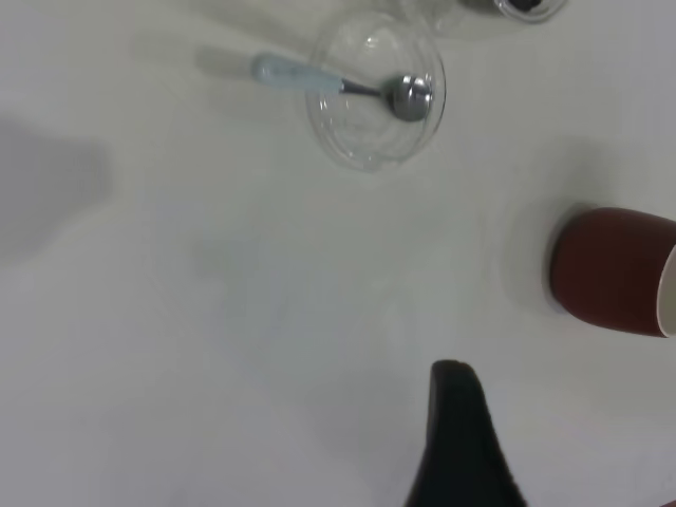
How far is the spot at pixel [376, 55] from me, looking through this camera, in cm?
37.7 centimeters
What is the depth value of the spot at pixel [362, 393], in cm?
42.7 centimeters
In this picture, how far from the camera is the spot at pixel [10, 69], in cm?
27.1 centimeters
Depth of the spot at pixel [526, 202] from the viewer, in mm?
482 millimeters
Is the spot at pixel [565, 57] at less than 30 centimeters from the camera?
no
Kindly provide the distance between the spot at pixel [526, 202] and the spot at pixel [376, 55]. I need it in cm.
17.4 centimeters
